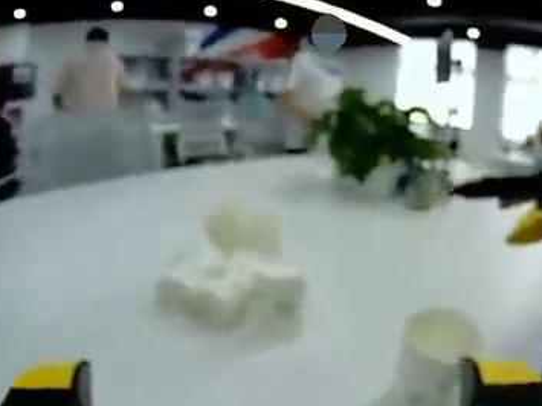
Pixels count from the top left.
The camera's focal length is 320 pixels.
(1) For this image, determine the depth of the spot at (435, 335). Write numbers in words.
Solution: twenty-three centimetres
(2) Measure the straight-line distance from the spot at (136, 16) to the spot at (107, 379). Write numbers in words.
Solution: five hundred sixty centimetres
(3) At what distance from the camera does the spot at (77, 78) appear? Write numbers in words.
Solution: one hundred ninety-three centimetres
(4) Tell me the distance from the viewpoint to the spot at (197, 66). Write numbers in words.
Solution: five hundred twenty-three centimetres
